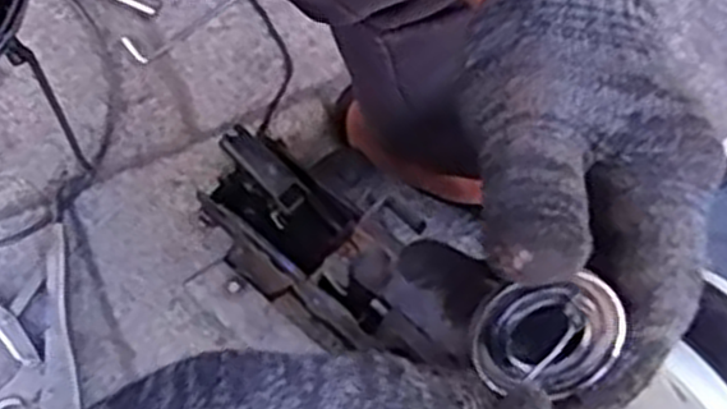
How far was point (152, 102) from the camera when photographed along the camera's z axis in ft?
3.000

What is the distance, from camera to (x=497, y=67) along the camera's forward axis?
1.062 feet

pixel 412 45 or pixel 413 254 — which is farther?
pixel 412 45

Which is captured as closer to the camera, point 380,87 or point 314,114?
point 380,87

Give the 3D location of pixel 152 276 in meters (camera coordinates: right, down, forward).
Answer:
(-0.184, 0.063, 0.874)

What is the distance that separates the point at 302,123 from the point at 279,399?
0.681 m

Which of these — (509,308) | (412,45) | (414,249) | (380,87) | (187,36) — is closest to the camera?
(509,308)

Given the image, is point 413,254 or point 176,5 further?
point 176,5

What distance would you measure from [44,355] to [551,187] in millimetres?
645

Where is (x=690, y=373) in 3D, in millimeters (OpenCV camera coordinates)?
(128, 66, 416)

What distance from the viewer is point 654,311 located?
31.8 cm

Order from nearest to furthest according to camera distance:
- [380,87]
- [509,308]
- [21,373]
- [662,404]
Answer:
[509,308] → [662,404] → [380,87] → [21,373]

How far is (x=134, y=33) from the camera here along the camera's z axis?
3.026 feet

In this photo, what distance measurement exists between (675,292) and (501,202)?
0.201ft

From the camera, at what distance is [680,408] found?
0.463 m

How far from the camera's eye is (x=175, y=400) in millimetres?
261

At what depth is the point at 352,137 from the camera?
0.888 meters

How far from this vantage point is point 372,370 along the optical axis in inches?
10.67

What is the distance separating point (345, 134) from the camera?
91.4cm

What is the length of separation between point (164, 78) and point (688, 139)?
670 millimetres

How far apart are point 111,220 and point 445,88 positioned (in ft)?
1.323

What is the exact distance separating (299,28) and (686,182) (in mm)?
660

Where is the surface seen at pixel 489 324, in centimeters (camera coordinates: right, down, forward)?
(3.7, 3.5, 30.7)
